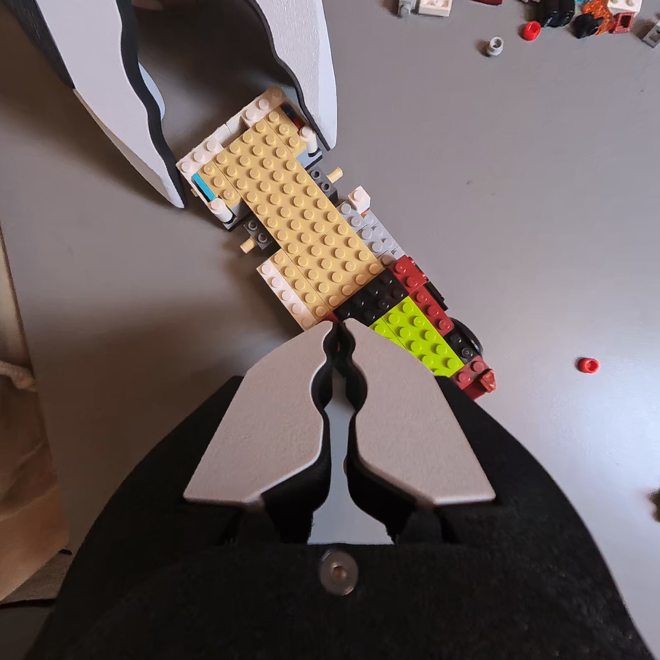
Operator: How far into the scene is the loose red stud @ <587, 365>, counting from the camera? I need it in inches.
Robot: Around 6.3 in.
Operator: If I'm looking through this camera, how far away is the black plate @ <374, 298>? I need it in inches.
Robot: Around 5.8 in.
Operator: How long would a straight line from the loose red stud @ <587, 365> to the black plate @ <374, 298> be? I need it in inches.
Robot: Around 4.6 in.
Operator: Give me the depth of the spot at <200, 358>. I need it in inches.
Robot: Around 7.0 in.
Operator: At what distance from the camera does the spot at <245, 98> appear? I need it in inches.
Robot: Around 7.3 in.
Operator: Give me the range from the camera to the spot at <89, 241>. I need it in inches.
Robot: Around 7.4 in.
